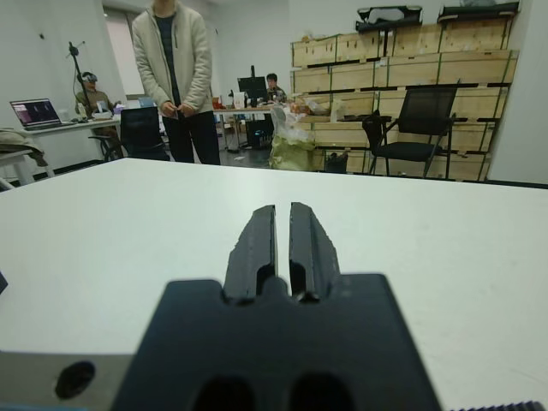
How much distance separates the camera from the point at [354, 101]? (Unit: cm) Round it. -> The point at [354, 101] sits about 286cm away.
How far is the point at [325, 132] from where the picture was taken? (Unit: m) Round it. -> Approximately 2.86m.
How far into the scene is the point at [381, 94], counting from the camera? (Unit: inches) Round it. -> It's roughly 105in from the lens.
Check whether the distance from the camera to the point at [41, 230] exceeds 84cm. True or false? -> false
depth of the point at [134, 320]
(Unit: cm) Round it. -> It's roughly 22cm from the lens.
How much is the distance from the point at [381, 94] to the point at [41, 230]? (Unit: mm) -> 3003mm
